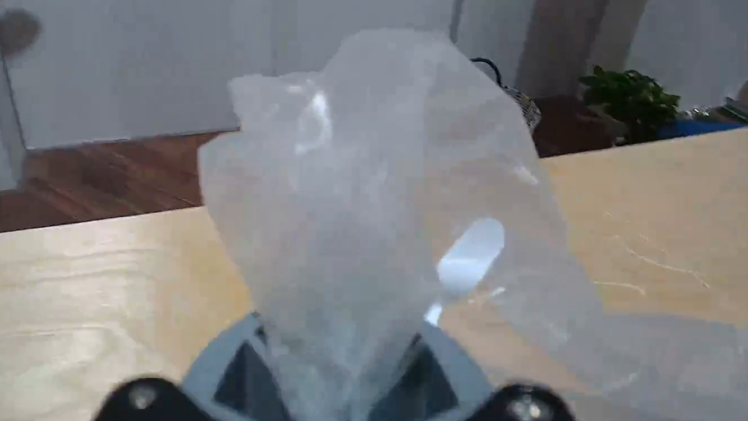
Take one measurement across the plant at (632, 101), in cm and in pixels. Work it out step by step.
True size ≈ 30.5 cm
Endpoints: (594, 69), (663, 126)
Size in the image = √((663 - 594)² + (126 - 69)²) = 89 px
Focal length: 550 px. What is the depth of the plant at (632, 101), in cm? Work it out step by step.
Depth = focal length × true size / size in the image = 550 × 30.5 / 89 = 188.5 cm
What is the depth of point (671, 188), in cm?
42.2
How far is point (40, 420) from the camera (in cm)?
22.8
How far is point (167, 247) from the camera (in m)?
0.325
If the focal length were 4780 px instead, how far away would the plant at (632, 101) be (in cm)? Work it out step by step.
Depth = focal length × true size / size in the image = 4780 × 30.5 / 89 = 1638.1 cm
